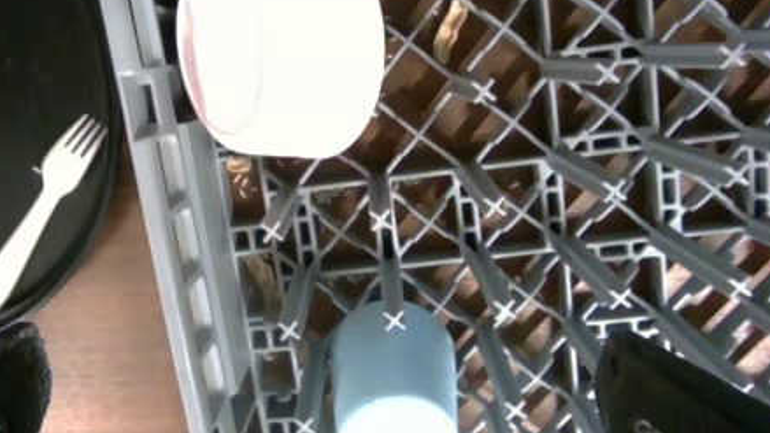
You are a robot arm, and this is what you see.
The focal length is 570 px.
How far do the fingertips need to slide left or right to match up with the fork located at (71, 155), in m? Left 0.160 metres
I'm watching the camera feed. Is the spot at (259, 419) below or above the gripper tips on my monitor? Below
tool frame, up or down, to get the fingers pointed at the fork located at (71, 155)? Down
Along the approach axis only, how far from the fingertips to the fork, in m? Around 0.262 metres
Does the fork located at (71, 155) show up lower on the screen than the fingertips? No
